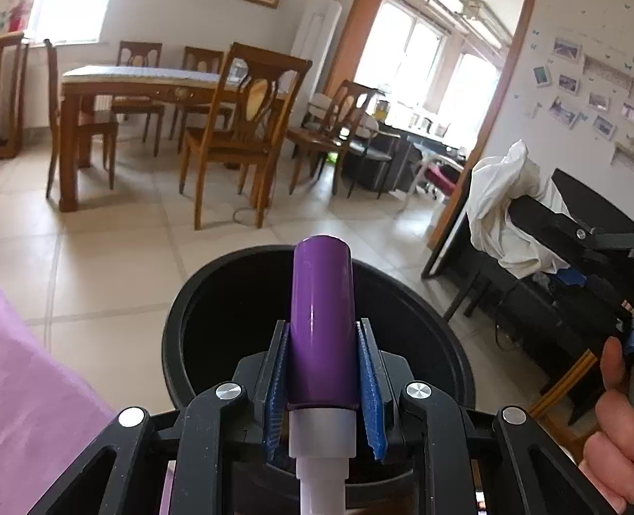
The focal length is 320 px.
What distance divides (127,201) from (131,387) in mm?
1269

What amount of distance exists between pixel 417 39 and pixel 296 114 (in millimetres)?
2222

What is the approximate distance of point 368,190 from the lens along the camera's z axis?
300.6cm

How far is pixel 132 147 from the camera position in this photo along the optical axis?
2.369m

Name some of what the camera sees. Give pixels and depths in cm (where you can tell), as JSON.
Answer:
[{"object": "white bag", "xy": [502, 204]}, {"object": "black stand", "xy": [496, 283]}, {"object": "wooden dining table", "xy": [136, 82], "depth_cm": 123.4}, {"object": "purple bottle", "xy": [321, 319], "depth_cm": 11.4}, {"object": "round black trash bin", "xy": [424, 324], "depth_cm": 31.0}, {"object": "tiled floor", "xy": [111, 247], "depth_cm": 130.1}]

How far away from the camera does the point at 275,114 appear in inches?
61.49

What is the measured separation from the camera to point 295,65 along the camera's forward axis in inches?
51.30

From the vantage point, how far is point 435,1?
2504 millimetres

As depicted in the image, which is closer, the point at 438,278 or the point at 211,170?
the point at 438,278

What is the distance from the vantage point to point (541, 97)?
1.399 m

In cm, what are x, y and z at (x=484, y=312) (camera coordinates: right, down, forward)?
(108.0, 35.4, 182.6)

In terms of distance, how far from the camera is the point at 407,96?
12.566 feet

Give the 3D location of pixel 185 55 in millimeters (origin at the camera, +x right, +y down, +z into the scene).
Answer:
(-1262, -1945, 2419)

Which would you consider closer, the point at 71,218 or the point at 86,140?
the point at 71,218

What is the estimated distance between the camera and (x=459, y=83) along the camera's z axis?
3903mm

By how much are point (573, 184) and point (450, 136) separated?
3.063 meters

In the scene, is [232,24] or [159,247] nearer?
[159,247]

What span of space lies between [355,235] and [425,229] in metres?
0.845
